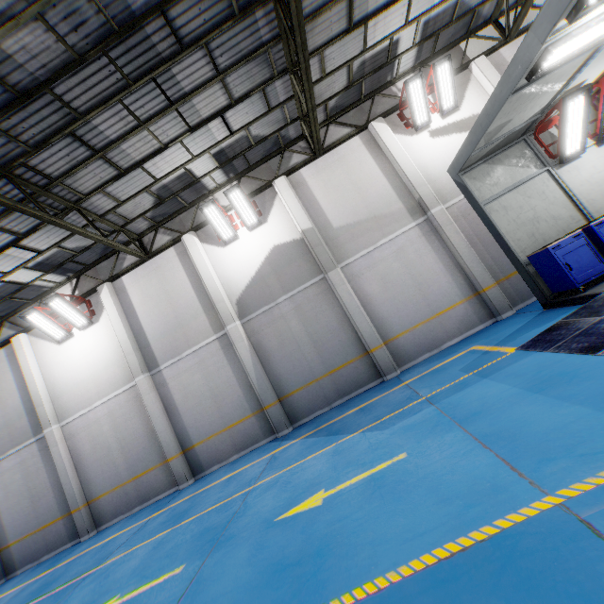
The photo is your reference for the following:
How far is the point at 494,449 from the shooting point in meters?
3.20

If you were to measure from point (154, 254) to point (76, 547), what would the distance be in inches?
404

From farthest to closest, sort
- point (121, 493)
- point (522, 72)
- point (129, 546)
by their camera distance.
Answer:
1. point (121, 493)
2. point (129, 546)
3. point (522, 72)

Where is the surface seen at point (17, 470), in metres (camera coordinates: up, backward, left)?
(-6.40, -11.48, 10.81)

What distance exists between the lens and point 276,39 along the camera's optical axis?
25.0ft

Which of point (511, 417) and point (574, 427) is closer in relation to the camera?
point (574, 427)

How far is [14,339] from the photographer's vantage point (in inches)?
469

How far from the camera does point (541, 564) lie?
6.03 ft

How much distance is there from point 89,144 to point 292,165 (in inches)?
248

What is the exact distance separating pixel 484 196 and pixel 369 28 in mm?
5898

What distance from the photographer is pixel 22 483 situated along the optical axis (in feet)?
37.3

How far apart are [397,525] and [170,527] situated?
6121 millimetres

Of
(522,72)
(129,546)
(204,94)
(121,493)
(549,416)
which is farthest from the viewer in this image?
(121,493)

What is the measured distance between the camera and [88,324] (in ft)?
37.9

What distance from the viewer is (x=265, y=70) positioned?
830cm

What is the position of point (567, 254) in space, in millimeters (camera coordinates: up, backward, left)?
(1053, -6672, -5869)

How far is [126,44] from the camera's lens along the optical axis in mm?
6273

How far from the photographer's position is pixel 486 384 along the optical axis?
5.02m

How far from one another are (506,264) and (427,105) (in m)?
5.92

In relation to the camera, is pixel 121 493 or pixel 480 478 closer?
pixel 480 478

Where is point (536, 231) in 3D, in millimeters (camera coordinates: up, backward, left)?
(1807, -7762, -6027)

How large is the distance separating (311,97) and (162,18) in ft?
12.6

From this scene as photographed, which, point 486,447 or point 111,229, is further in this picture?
point 111,229
